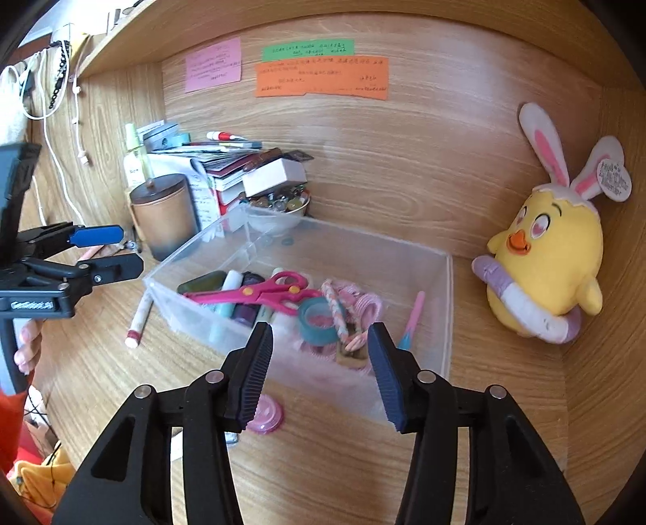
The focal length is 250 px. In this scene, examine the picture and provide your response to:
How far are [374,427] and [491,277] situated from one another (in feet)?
0.600

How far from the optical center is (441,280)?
0.723 ft

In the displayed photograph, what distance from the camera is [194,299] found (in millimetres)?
202

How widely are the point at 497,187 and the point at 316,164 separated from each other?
0.893 ft

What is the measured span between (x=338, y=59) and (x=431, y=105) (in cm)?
14.0

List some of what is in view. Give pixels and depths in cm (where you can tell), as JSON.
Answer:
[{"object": "teal tape roll", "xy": [319, 321], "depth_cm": 19.5}, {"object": "clear plastic bin", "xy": [446, 307]}, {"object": "wooden desk", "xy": [323, 465], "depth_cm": 14.6}, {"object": "yellow chick plush", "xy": [545, 259]}, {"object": "flat pink round lid", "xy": [267, 414], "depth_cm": 16.7}, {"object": "brown lidded mug", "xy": [162, 214], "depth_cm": 28.2}]

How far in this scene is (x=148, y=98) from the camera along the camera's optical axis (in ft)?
1.114

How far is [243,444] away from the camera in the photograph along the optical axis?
0.155m

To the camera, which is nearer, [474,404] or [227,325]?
[474,404]

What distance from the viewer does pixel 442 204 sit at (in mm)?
320

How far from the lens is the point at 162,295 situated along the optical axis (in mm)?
186

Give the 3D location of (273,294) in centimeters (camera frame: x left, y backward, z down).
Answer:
(4.2, -22.9, 2.5)

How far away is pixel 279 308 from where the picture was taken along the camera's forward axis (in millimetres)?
223

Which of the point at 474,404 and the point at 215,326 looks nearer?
the point at 474,404

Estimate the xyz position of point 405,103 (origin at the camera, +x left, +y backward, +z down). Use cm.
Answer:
(-11.3, -26.0, -21.4)

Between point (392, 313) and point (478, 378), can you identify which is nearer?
point (478, 378)

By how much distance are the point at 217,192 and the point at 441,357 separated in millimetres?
344

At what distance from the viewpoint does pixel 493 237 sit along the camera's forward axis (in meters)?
0.299
